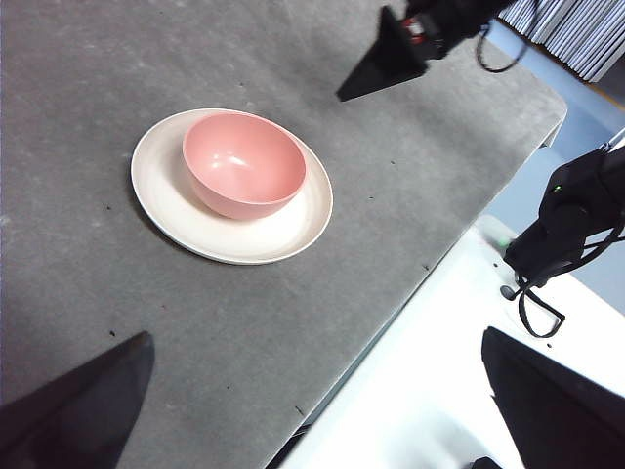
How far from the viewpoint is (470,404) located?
42.1cm

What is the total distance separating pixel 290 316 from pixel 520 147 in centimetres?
52.1

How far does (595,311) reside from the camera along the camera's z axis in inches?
21.67

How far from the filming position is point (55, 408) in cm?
8.3

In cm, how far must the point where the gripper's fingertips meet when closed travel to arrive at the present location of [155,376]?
26.4

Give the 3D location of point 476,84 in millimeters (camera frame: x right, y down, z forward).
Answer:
(278, -269, 795)

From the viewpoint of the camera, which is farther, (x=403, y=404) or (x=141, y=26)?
(x=141, y=26)

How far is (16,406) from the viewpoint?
0.274 ft

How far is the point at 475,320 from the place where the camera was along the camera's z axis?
1.575ft

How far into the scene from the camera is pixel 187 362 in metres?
0.355

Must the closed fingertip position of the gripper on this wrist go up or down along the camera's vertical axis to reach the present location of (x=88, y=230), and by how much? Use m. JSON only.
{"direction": "up", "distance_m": 0.034}

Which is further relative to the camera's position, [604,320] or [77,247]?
[604,320]

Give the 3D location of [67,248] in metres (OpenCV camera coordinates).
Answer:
(-0.212, 0.011, 0.375)

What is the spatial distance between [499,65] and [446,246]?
527 millimetres

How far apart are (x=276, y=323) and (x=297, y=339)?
0.91 inches

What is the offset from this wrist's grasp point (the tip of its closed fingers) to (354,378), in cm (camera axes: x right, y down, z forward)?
(2.9, 9.9, 27.4)

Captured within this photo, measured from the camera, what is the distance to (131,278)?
0.378 m

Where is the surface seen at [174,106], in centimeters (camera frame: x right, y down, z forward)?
(-16.9, -14.9, 51.6)

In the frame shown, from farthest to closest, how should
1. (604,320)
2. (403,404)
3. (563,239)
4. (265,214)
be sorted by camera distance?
(604,320) → (563,239) → (265,214) → (403,404)

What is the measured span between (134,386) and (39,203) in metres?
0.349

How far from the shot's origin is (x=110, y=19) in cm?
56.4

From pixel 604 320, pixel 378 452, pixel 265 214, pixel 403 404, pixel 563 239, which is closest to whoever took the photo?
pixel 378 452

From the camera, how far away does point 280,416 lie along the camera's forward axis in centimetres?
35.5

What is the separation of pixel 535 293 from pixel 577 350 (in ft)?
0.245

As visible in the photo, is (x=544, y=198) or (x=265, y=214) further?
(x=544, y=198)

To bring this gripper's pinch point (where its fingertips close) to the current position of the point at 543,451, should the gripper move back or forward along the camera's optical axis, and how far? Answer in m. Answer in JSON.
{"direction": "back", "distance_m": 0.029}

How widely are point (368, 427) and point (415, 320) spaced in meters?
0.123
